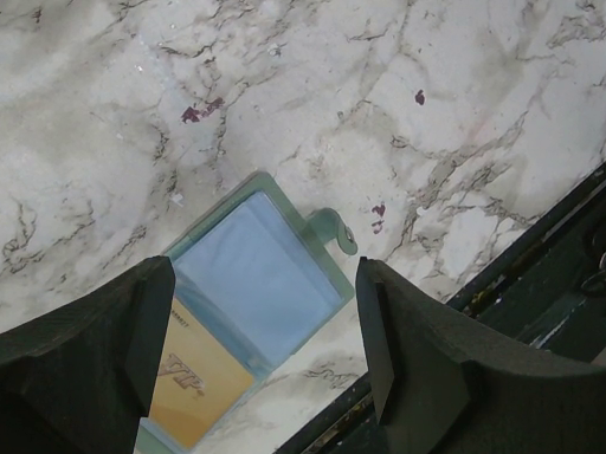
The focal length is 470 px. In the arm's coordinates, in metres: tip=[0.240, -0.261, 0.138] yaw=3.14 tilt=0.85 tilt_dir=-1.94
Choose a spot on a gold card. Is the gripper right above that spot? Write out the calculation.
Gold card: at (202, 380)
Going straight down, the gripper lands at: (191, 224)
Error right in the picture ≈ 0.002 m
Error up in the picture ≈ -0.089 m
Picture right, in the arm's axes = (cos(yaw), sin(yaw)) = (cos(3.14), sin(3.14)) = (-1.000, 0.002)
Picture up, in the arm's axes = (-sin(yaw), cos(yaw)) = (-0.002, -1.000)
Move = error right × picture right + error up × picture up = 0.002 × (-1.000, 0.002) + (-0.089) × (-0.002, -1.000) = (-0.002, 0.089) m
Target = tip + move = (0.240, -0.261) + (-0.002, 0.089) = (0.238, -0.172) m
Distance to move = √((-0.002)² + 0.089²) = 0.089 m
Lined up (within 0.02 m)? 0.089 ≥ 0.02, so no
